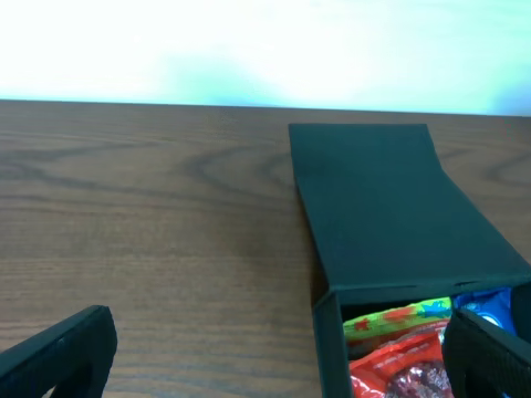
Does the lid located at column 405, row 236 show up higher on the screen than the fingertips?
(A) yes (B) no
(A) yes
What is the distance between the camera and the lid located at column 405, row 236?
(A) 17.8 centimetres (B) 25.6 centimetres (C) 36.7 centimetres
(C) 36.7 centimetres
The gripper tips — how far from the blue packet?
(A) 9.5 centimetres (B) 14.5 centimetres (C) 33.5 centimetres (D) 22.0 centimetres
(C) 33.5 centimetres
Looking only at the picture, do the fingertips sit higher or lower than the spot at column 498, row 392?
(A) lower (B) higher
(B) higher
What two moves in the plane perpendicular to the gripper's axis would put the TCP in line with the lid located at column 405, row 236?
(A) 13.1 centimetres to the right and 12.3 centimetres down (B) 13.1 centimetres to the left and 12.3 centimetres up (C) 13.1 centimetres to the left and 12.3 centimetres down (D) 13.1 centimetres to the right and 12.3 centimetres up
(A) 13.1 centimetres to the right and 12.3 centimetres down
